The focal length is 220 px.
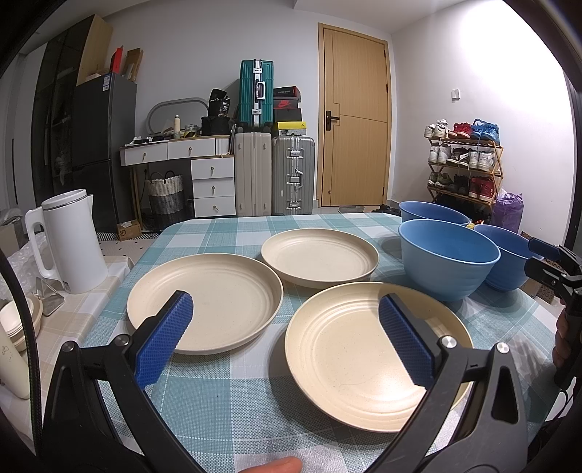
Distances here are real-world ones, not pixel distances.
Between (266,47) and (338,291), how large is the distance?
9.956ft

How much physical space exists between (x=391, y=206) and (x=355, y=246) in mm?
3033

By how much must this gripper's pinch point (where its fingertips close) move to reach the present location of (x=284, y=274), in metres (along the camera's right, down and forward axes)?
(0.001, 0.041, 0.222)

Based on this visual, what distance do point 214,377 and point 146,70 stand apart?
323.8 centimetres

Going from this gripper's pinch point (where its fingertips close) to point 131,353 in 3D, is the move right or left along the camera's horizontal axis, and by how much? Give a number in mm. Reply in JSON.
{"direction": "left", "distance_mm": 55}

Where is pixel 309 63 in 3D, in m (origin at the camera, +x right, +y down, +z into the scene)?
(0.344, -2.150, 2.341)

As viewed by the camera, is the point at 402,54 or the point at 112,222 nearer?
the point at 112,222

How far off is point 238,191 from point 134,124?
5.125ft

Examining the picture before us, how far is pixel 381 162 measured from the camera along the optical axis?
2.982m

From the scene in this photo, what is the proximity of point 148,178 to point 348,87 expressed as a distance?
281.2 centimetres

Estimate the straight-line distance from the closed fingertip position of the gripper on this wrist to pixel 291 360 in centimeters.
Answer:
11.5

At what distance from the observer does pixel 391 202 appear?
315.0 cm

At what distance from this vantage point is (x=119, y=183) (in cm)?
180.0

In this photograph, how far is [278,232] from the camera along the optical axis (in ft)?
1.990

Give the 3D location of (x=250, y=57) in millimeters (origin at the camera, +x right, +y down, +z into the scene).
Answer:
(-409, -2108, 2173)

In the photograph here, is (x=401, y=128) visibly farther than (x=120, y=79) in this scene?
Yes

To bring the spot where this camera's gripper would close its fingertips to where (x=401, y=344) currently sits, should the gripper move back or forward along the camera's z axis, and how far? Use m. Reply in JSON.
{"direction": "back", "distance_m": 0.053}

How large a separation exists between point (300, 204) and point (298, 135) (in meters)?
0.722

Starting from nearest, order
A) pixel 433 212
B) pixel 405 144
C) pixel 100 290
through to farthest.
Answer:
pixel 100 290 → pixel 433 212 → pixel 405 144

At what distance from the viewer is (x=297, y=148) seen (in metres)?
2.061

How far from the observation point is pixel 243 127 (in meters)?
2.057

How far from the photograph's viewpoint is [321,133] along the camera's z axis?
8.843 ft

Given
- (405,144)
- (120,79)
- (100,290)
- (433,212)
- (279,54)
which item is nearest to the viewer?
(100,290)

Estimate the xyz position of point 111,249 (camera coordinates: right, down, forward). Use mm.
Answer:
(-1595, 211, 1612)

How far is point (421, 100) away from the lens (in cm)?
224.0

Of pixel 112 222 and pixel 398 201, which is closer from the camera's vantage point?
pixel 112 222

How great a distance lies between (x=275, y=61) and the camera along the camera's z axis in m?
2.252
